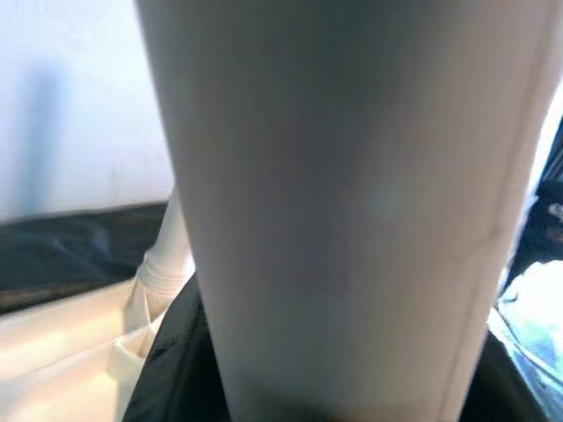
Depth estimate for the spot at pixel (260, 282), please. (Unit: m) 0.054m
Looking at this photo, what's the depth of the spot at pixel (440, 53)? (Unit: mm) 38mm
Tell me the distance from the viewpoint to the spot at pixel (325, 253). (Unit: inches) 1.9in
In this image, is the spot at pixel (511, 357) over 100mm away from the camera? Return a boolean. false
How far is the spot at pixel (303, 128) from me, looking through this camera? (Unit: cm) 4.2cm
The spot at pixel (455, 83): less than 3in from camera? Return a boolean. true
